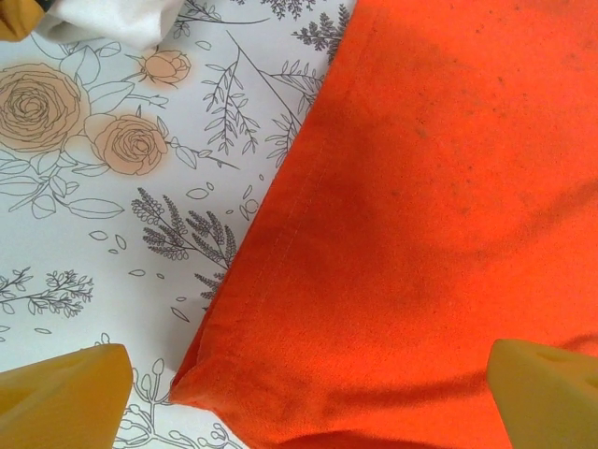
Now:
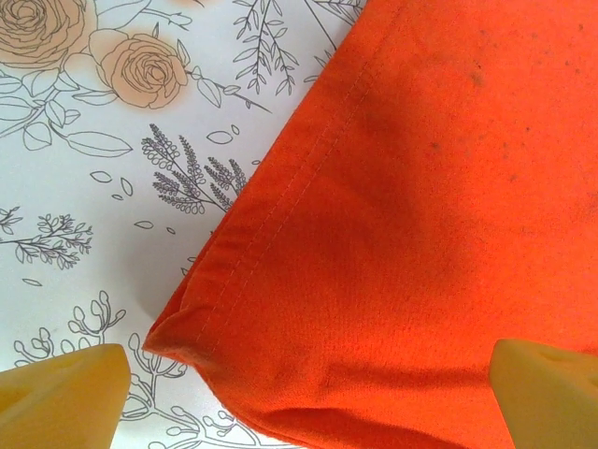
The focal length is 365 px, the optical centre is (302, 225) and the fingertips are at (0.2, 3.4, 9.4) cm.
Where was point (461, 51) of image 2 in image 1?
[404, 112]
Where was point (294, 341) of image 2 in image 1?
[296, 377]
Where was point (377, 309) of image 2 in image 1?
[363, 339]
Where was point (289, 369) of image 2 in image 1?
[294, 401]
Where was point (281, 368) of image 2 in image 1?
[288, 401]
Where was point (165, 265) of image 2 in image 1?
[158, 306]
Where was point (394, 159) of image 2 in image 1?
[361, 209]
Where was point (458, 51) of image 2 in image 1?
[402, 112]
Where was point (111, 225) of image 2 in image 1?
[109, 276]
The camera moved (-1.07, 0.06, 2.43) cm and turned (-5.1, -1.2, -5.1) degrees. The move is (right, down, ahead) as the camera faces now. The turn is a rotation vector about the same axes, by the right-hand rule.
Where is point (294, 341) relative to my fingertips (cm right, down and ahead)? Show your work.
In image 1: (296, 377)
Lens distortion: small
Without the rotation = (296, 377) rotated by (5.1, 1.2, 5.1) degrees = (292, 339)
Shift in x = 292 - 294 = -2 px, too small to triangulate
Depth: about 12.8 cm
Right of the camera = (x - centre x) * depth / focal length = (294 - 302) * 12.8 / 365 = -0.3 cm
Down from the camera = (y - centre y) * depth / focal length = (341 - 225) * 12.8 / 365 = 4.1 cm
Offset = (right, down, depth) - fingertips = (-0.3, 4.1, 12.8) - (0.2, 3.4, 9.4) = (-0.5, 0.7, 3.4) cm
Between the fingers? no
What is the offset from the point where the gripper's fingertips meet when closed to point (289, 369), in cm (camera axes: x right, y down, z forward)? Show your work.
In image 1: (294, 401)
Lens distortion: small
Without the rotation = (294, 401) rotated by (5.1, 1.2, 5.1) degrees = (288, 361)
Shift in y = 361 - 369 = -8 px, too small to triangulate
Depth: about 12.6 cm
Right of the camera = (x - centre x) * depth / focal length = (289 - 302) * 12.6 / 365 = -0.4 cm
Down from the camera = (y - centre y) * depth / focal length = (369 - 225) * 12.6 / 365 = 5.0 cm
Offset = (right, down, depth) - fingertips = (-0.4, 5.0, 12.6) - (0.2, 3.4, 9.4) = (-0.6, 1.6, 3.2) cm
Between the fingers? no
